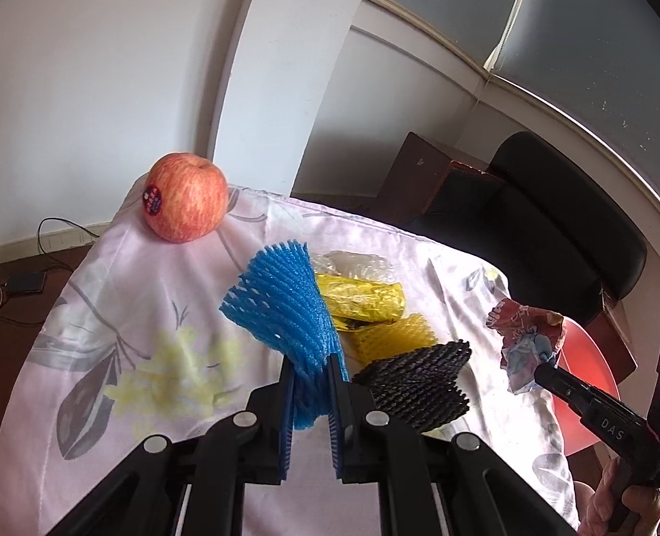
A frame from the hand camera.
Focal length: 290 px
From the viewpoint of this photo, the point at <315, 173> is 1.219 m away.
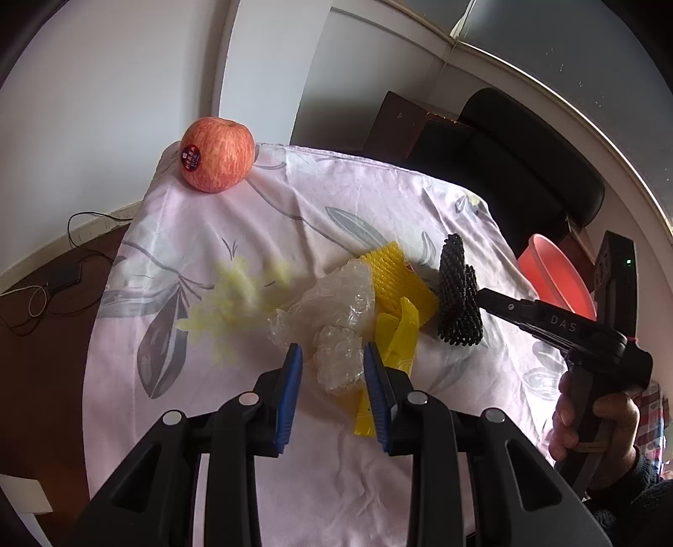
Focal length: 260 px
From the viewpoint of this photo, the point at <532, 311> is 0.150 m away.
